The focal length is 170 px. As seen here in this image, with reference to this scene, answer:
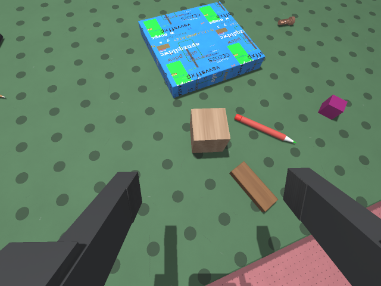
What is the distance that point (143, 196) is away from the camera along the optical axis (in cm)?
23.6

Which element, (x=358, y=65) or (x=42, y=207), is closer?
(x=42, y=207)

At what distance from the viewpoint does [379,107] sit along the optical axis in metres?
0.31

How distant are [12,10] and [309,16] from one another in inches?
25.81

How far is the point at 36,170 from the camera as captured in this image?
24.4cm

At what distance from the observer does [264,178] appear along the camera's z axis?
0.25 meters

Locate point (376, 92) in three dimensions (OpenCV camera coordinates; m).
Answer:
(0.349, -0.095, 0.326)

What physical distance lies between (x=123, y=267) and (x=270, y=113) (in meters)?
0.31

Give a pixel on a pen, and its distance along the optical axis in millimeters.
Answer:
[263, 128], 275 millimeters

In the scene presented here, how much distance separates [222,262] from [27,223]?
0.811ft

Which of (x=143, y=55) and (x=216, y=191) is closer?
(x=216, y=191)

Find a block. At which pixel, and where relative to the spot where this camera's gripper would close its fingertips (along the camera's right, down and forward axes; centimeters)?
(253, 186), offset (7.2, 3.2, 12.4)

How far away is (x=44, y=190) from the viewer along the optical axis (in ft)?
0.77

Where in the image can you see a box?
(199, 48)

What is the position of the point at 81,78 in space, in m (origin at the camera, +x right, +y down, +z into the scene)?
(-0.192, -0.113, 0.308)

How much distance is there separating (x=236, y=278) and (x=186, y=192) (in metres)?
0.80

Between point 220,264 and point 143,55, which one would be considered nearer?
point 220,264

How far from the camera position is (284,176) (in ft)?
0.84

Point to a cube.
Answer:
(209, 130)

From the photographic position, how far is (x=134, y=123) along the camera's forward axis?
0.28 metres

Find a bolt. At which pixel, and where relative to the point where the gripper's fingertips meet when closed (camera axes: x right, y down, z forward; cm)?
(287, 21), offset (19.7, -29.1, 26.9)

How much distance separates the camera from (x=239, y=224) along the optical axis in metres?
0.23
